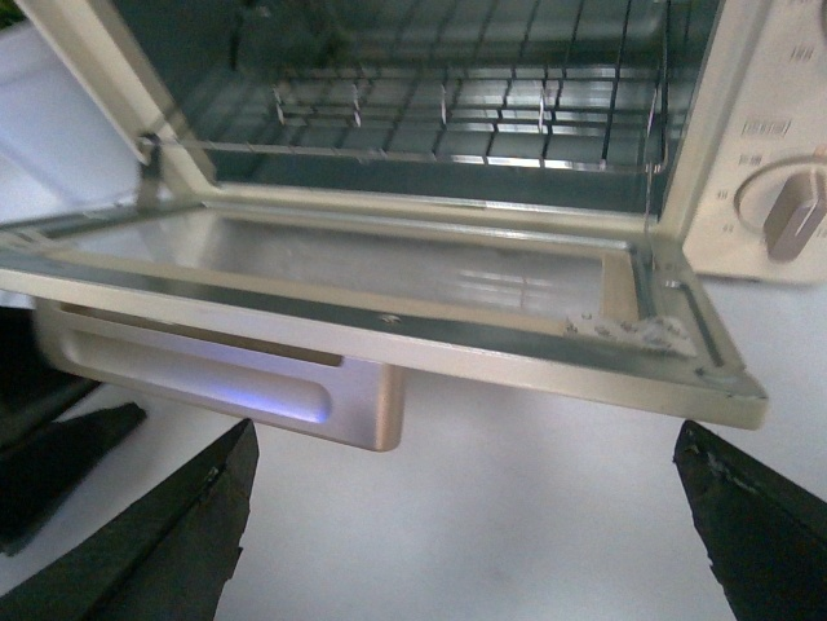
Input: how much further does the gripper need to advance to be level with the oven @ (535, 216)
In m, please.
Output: 0.158 m forward.
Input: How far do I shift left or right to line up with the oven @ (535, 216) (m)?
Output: Probably 0.049 m right.
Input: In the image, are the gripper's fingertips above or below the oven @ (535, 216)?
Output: The gripper's fingertips appear below the oven @ (535, 216) in the image.
